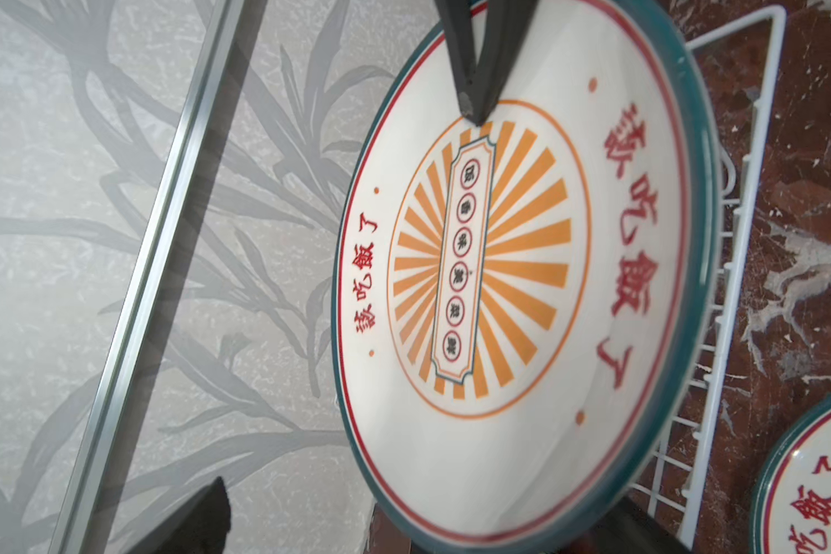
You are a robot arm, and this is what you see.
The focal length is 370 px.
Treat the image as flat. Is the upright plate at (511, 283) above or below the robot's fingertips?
Above
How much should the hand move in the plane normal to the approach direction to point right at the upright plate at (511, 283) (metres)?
Right 0.038 m and up 0.030 m
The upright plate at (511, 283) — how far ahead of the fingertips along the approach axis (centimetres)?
6.0 cm
